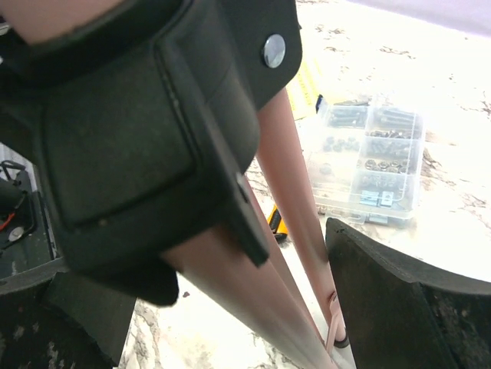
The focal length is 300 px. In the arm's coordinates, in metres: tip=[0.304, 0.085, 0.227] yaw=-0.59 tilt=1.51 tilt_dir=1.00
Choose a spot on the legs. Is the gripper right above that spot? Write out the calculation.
Legs: pixel (299, 200)
Where the gripper would land: (304, 322)
Gap right in the image ≈ 0.034 m
Gap up in the image ≈ -0.008 m (as if seen from straight overhead; perspective puts the point's pixel above the landing spot)
Image right, in the arm's axes = (cos(yaw), sin(yaw)) = (cos(-0.59), sin(-0.59)) = (0.831, -0.556)
Image up, in the arm's axes = (-sin(yaw), cos(yaw)) = (0.556, 0.831)
Move = gap right * image right + gap up * image up = 0.034 * (0.831, -0.556) + (-0.008) * (0.556, 0.831) = (0.024, -0.026) m
Target = tip + move = (0.304, 0.085) + (0.024, -0.026) = (0.328, 0.059) m
Length of the move = sqrt(0.024^2 + (-0.026)^2) = 0.035 m
Lined up (within 0.02 m)? 0.035 >= 0.02, so no
